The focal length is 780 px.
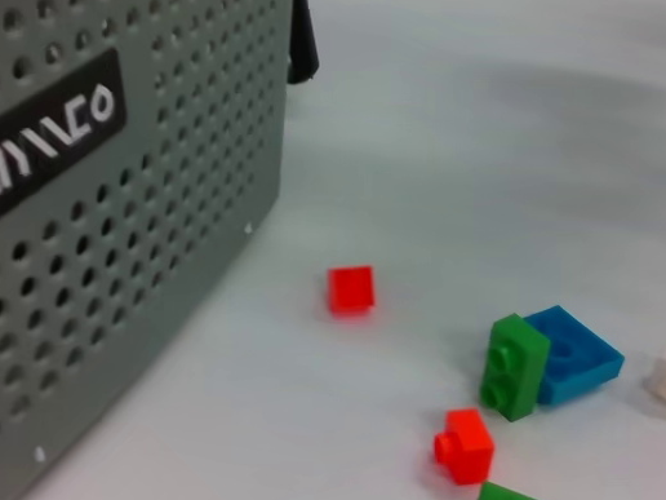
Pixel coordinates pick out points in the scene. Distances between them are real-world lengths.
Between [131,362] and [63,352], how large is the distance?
0.126 ft

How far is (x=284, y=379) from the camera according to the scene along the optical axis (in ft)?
0.882

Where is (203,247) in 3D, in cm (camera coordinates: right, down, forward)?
(-4.5, -0.1, 26.8)

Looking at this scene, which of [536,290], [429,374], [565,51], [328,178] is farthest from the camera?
[565,51]

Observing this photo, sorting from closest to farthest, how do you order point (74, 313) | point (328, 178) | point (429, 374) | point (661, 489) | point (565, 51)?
point (74, 313) → point (661, 489) → point (429, 374) → point (328, 178) → point (565, 51)

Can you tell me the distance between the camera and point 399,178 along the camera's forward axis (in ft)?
1.285

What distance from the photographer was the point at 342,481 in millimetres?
235

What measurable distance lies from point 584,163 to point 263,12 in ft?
0.703

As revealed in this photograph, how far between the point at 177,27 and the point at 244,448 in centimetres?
12.7

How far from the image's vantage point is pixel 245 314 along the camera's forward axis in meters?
0.297

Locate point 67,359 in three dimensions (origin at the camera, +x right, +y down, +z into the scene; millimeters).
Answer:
(-71, 30, 210)

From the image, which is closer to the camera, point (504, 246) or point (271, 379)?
point (271, 379)

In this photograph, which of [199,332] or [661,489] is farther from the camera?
[199,332]

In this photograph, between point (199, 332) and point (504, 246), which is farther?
point (504, 246)

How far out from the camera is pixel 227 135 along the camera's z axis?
0.880 feet

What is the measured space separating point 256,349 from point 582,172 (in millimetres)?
214

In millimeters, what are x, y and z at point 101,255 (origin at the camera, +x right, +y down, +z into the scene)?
(-62, 1, 210)

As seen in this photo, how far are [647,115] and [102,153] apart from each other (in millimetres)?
371

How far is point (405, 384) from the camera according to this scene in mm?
271

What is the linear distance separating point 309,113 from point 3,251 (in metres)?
0.292

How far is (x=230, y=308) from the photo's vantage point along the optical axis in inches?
11.77

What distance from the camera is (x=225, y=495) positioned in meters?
0.228

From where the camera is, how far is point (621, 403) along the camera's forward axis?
0.886ft
